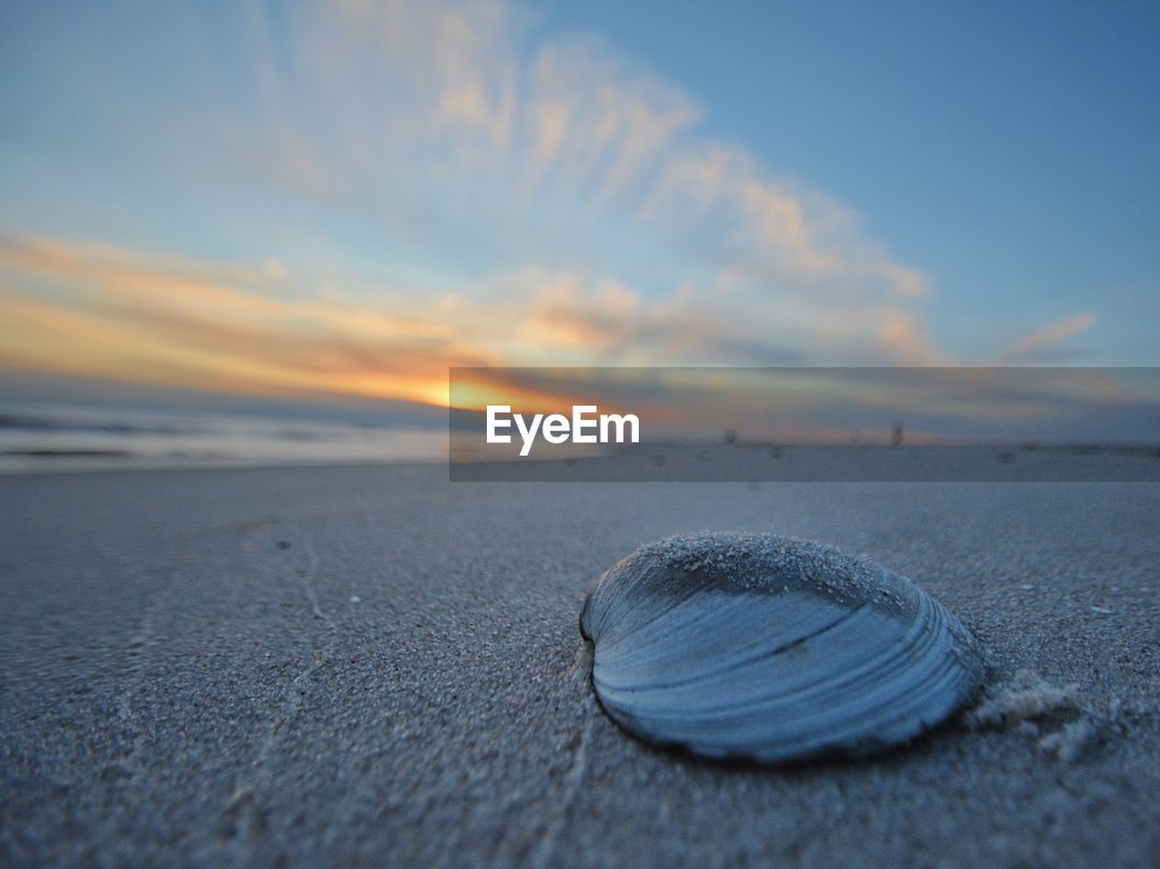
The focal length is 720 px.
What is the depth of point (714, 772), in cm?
14.1
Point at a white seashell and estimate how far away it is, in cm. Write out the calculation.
Location: (773, 648)
Edges: (580, 626), (980, 668)
Span in the image = √((980 − 580)² + (668 − 626)²) = 402 px
Real span ≈ 8.5 cm
Distance = focal length × real span ÷ span in the image = 720 × 8.5 ÷ 402 = 15.2 cm
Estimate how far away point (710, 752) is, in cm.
14.1
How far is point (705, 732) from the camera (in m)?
0.14
